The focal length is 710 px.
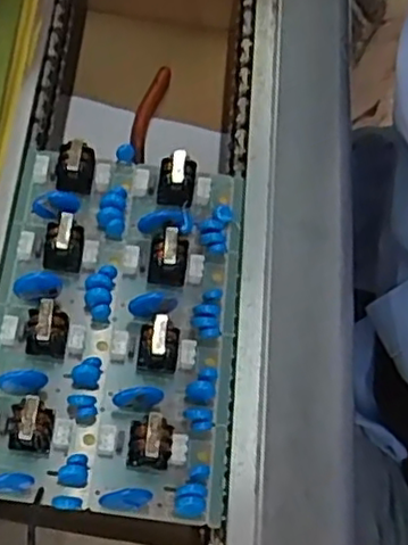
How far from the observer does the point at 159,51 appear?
508 millimetres

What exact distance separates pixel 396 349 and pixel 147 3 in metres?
0.30

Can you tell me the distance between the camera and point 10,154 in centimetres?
31.7

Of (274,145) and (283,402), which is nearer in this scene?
(283,402)

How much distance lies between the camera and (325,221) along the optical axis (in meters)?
0.32

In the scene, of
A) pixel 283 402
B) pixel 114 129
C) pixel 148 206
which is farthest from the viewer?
pixel 114 129

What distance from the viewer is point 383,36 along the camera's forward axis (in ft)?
2.77

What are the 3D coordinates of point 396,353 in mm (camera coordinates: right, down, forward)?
(90, 39, 351)

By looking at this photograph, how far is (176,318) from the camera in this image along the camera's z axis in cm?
30.3

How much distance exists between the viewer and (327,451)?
280mm

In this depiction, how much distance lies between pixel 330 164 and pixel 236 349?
0.315 feet

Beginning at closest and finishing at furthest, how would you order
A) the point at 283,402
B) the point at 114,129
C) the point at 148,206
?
the point at 283,402, the point at 148,206, the point at 114,129

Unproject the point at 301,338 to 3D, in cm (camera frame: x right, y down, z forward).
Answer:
(3.9, 2.7, 29.8)

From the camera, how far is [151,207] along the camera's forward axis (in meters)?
0.33

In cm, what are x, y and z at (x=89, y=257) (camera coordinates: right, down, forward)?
(-5.0, -0.6, 30.6)

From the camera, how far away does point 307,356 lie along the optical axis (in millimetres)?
295

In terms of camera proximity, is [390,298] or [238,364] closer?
[238,364]

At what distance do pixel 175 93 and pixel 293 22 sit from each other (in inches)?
5.68

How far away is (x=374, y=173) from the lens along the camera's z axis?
501 millimetres

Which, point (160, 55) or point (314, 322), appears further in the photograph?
point (160, 55)

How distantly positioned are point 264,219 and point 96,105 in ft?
0.66

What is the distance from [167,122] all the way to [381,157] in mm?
145

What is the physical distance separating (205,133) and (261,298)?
203 millimetres
